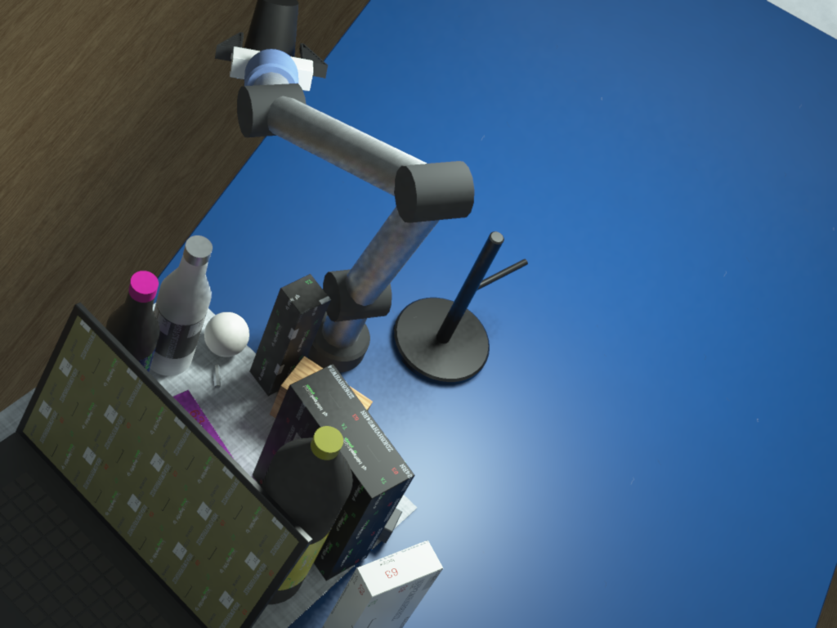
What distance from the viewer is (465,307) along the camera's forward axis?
2.026 m

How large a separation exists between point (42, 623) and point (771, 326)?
1100 mm

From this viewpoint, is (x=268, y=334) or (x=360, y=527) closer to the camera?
(x=360, y=527)

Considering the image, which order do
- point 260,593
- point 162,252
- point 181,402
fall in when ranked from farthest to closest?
point 162,252 > point 181,402 > point 260,593

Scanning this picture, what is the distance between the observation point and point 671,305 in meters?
2.255

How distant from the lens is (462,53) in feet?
7.913

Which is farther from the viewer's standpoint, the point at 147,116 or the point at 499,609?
the point at 147,116

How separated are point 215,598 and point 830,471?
2.895 ft

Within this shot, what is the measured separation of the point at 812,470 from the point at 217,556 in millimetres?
860

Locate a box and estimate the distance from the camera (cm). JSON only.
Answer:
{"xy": [289, 332], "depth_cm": 187.8}

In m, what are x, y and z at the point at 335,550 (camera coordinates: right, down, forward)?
(-0.093, 0.266, 1.823)

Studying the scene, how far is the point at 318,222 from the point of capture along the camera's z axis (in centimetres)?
216.3

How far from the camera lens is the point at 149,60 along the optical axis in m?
3.365

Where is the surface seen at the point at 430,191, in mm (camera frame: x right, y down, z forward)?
(12, -127, 1684)

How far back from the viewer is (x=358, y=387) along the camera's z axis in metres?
2.036

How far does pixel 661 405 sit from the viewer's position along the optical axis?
215.4 cm

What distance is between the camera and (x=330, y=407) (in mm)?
1753

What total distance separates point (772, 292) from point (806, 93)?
16.69 inches
